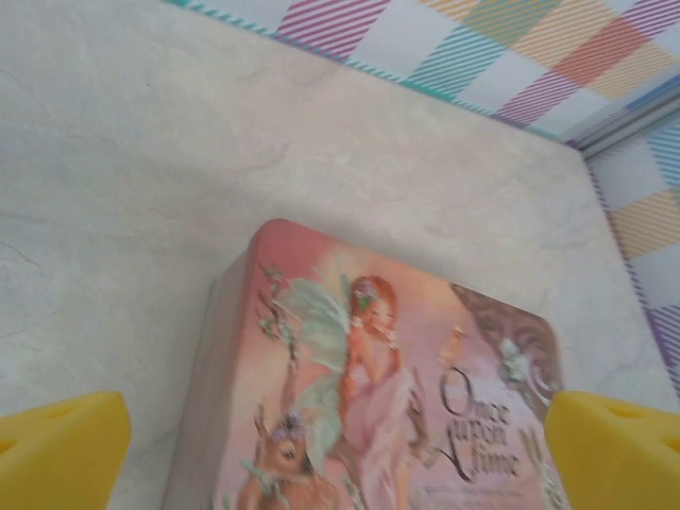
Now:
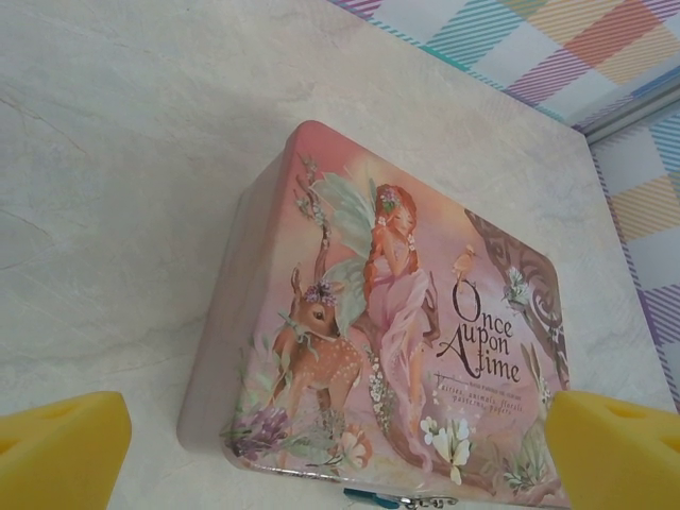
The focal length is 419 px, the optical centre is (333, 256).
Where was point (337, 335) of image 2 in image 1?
[310, 472]
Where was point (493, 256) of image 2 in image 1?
[484, 332]
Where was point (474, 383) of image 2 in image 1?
[469, 489]
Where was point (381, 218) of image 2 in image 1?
[357, 319]
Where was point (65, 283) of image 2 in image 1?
hidden
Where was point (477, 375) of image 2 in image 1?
[472, 479]
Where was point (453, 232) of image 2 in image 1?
[438, 314]
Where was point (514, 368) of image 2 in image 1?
[513, 459]
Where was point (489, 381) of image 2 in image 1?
[486, 483]
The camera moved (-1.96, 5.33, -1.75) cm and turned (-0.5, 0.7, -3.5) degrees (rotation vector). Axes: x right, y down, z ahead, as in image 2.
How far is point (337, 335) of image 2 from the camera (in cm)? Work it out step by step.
In image 1: (310, 472)
Lens distortion: small
Without the rotation = (310, 472) rotated by (0.5, -0.7, 3.5) degrees = (292, 466)
Shift in y = 466 - 335 = 131 px
Pixels from centre = 466 - 256 = 210 px
Depth = (focal length × move down - pixels from centre × move ahead) / shift = (419 × 5.33 - 210 × (-1.75)) / 131 = (2233.27 - (-367.5)) / 131 = 2600.77 / 131 = 19.9 cm
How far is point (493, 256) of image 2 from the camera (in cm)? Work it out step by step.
In image 1: (484, 332)
Lens distortion: small
Without the rotation = (484, 332) rotated by (0.5, -0.7, 3.5) degrees = (473, 337)
Shift in y = 337 - 256 = 81 px
Pixels from centre = 337 - 256 = 81 px
Depth = (focal length × move down - pixels from centre × move ahead) / shift = (419 × 5.33 - 81 × (-1.75)) / 81 = (2233.27 - (-141.75)) / 81 = 2375.02 / 81 = 29.3 cm
